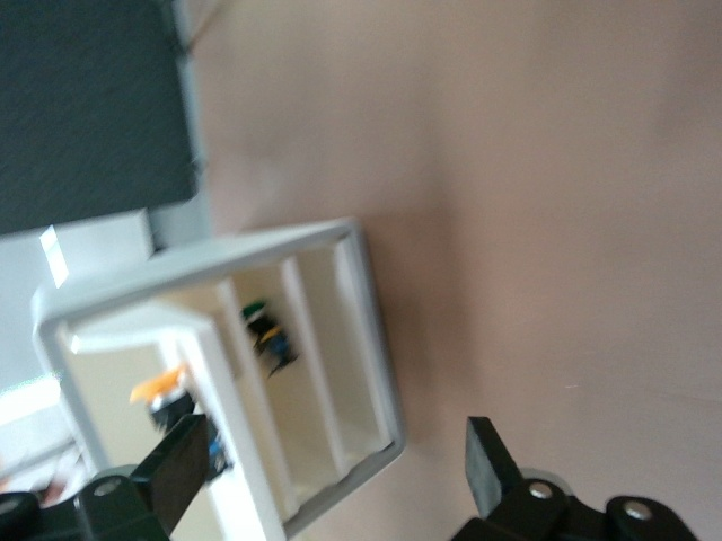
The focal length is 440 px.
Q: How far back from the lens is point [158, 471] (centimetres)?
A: About 11.6 cm
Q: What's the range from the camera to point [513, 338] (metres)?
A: About 0.353 m
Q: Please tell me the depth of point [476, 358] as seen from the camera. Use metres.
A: About 0.392 m
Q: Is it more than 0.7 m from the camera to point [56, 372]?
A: Nope
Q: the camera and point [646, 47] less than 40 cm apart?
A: Yep
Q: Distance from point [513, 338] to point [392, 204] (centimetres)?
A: About 16.6 cm
